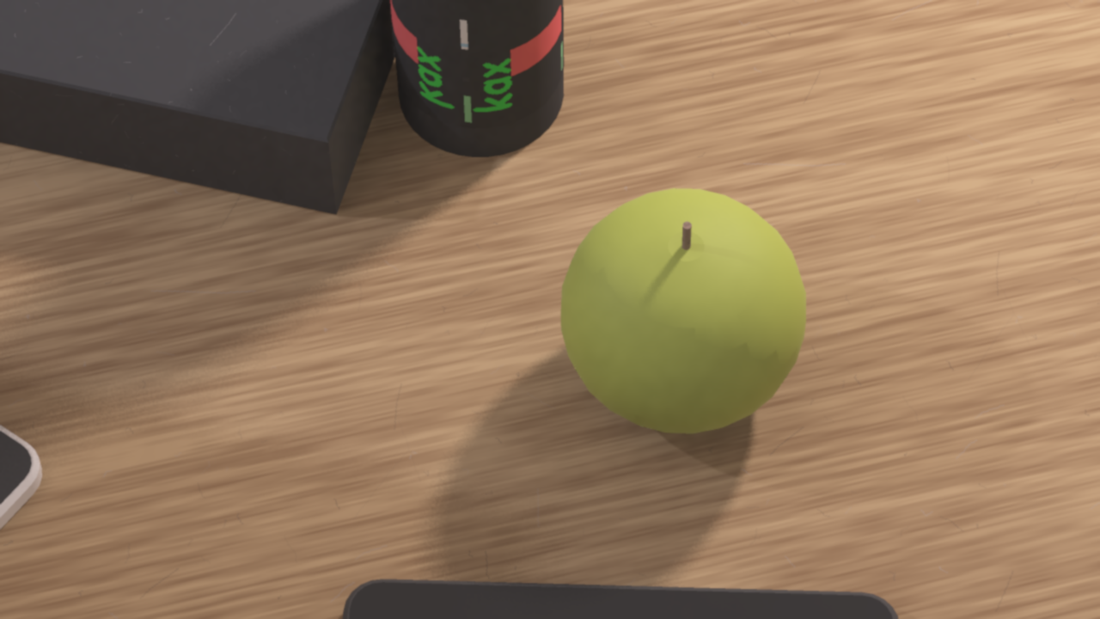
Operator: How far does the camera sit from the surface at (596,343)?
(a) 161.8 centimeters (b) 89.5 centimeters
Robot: b
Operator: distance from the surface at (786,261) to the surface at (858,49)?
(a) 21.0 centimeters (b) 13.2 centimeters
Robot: b
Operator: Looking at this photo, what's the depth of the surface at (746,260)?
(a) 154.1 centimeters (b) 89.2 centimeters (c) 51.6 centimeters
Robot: b
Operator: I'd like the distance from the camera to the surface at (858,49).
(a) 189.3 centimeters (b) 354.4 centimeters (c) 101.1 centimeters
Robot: c
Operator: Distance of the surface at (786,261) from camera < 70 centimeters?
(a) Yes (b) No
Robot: b
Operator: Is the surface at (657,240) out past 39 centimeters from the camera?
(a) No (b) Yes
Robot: b
